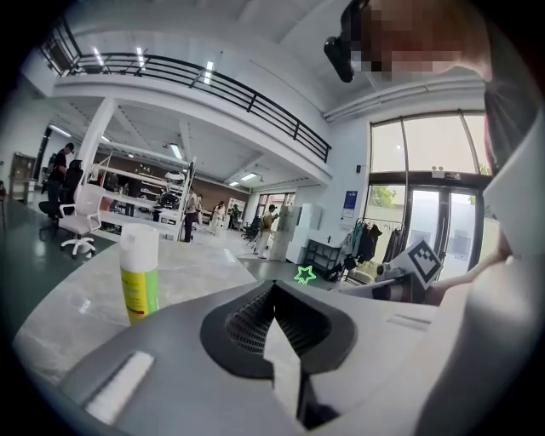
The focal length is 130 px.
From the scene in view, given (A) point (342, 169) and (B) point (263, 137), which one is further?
(A) point (342, 169)

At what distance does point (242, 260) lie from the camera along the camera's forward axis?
10.268ft

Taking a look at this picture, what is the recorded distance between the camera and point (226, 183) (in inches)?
224.41

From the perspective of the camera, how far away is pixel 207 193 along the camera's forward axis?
17.585 ft

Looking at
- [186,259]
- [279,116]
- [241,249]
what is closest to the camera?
[186,259]

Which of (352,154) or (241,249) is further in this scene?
(241,249)

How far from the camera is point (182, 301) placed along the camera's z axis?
0.951ft

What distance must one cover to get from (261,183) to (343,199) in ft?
11.399

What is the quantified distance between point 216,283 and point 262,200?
5.171 m

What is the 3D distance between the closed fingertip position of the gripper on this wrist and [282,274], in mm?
2851

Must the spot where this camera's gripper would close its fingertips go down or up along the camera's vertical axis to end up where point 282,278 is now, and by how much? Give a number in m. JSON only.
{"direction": "down", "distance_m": 1.205}

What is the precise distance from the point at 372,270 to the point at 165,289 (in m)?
3.482

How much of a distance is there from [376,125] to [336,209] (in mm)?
2870

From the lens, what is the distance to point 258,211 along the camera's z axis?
18.025 feet

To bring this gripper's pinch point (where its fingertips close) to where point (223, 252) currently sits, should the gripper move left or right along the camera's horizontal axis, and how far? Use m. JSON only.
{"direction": "left", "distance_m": 0.325}

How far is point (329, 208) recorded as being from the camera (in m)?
3.310

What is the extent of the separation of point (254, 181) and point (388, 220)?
4.751 m

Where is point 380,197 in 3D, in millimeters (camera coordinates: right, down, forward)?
(2577, -496, 2517)

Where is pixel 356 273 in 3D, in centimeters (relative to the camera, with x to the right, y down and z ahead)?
(205.4, 136.8, 266.4)

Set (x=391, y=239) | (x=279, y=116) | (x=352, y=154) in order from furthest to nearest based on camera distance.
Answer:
(x=352, y=154), (x=279, y=116), (x=391, y=239)

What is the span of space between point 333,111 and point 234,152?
10.894 feet

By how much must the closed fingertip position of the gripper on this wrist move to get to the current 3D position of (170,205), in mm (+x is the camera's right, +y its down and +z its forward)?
(-1726, -261, 1734)

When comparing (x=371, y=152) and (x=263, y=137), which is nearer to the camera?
(x=263, y=137)

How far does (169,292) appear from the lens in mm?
298

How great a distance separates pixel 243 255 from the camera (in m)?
3.583

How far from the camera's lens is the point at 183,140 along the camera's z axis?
2.663 metres

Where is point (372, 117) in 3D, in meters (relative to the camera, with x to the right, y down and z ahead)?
(2.886, -2.882, 2.560)
